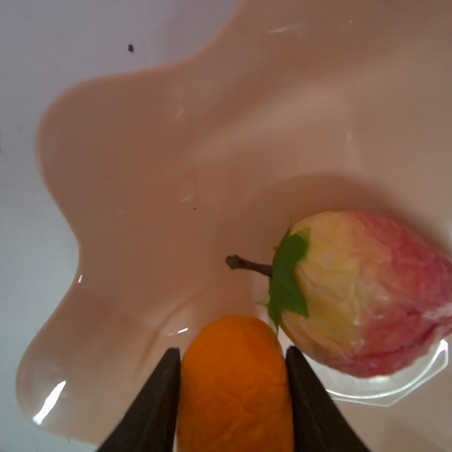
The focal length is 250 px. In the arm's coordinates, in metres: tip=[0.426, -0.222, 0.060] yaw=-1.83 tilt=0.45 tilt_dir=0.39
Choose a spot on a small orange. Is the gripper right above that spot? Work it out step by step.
Small orange: pixel (235, 391)
Spot straight below the gripper: (224, 368)
Gap right in the picture ≈ 0.008 m
Gap up in the picture ≈ 0.007 m (measured parallel to the ground, though from here the point appears below the landing spot)
Picture right, in the arm's axes = (cos(yaw), sin(yaw)) = (cos(-1.83), sin(-1.83)) = (-0.256, -0.967)
Picture up, in the arm's axes = (-sin(yaw), cos(yaw)) = (0.967, -0.256)
Move = gap right * picture right + gap up * picture up = 0.008 * (-0.256, -0.967) + 0.007 * (0.967, -0.256) = (0.005, -0.010) m
Target = tip + move = (0.426, -0.222) + (0.005, -0.010) = (0.431, -0.232) m
Length of the move = sqrt(0.005^2 + (-0.010)^2) = 0.011 m
Lined up (within 0.02 m)? 0.011 < 0.02, so yes
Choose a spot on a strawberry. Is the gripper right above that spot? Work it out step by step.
Strawberry: pixel (367, 294)
Spot straight below the gripper: (224, 368)
Gap right in the picture ≈ 0.044 m
Gap up in the picture ≈ 0.033 m
Picture right, in the arm's axes = (cos(yaw), sin(yaw)) = (cos(-1.83), sin(-1.83)) = (-0.256, -0.967)
Picture up, in the arm's axes = (-sin(yaw), cos(yaw)) = (0.967, -0.256)
Move = gap right * picture right + gap up * picture up = 0.044 * (-0.256, -0.967) + 0.033 * (0.967, -0.256) = (0.021, -0.051) m
Target = tip + move = (0.426, -0.222) + (0.021, -0.051) = (0.447, -0.273) m
Length of the move = sqrt(0.021^2 + (-0.051)^2) = 0.055 m
Lined up (within 0.02 m)? 0.055 >= 0.02, so no
